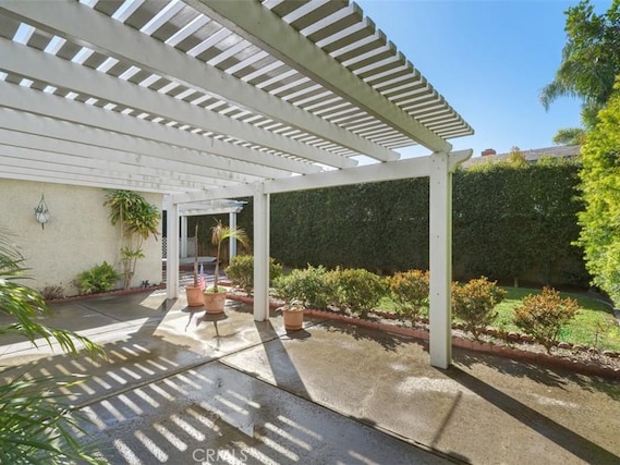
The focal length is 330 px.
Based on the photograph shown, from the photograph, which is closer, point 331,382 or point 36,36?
point 36,36

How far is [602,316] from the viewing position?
7.32m

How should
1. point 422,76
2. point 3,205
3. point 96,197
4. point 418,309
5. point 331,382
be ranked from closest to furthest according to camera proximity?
1. point 422,76
2. point 331,382
3. point 418,309
4. point 3,205
5. point 96,197

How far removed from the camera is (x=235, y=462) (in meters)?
2.97

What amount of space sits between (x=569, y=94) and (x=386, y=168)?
19.3m

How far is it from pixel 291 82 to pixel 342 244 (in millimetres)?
10874

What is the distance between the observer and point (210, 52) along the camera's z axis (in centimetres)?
295

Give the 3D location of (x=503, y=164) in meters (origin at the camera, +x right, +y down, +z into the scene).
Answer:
(6.53, -2.28, 11.05)

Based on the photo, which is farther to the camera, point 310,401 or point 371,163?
point 371,163

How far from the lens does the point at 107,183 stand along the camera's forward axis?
8.76 m

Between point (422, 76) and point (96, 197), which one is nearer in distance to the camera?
point (422, 76)

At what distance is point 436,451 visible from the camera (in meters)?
3.10

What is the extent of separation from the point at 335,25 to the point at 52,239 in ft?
35.4

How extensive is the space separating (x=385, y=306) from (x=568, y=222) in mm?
6331

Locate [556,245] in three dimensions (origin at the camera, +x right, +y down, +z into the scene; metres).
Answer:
(7.54, 0.40, 10.07)

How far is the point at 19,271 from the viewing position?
2.01 metres

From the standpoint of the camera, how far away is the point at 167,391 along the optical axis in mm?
4251

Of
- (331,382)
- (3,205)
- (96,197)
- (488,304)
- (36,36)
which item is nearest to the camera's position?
(36,36)

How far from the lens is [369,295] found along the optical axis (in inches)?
297

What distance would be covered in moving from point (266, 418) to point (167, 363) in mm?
2330

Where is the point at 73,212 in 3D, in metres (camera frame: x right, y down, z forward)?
(-7.36, -0.61, 10.10)

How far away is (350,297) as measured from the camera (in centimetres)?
776

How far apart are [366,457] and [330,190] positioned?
12.0 meters
